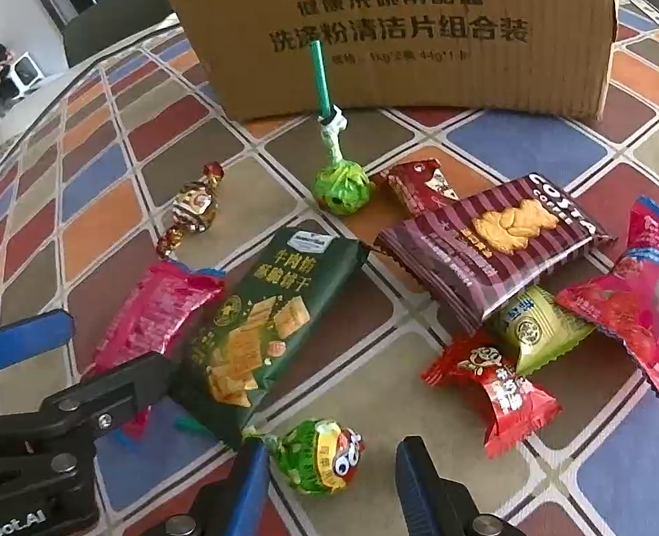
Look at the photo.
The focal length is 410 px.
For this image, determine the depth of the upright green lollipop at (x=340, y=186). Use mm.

169

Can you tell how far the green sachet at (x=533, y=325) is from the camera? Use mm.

114

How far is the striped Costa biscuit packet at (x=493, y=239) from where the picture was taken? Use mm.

129

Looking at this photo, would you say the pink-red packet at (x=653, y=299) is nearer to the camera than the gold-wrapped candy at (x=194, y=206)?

Yep

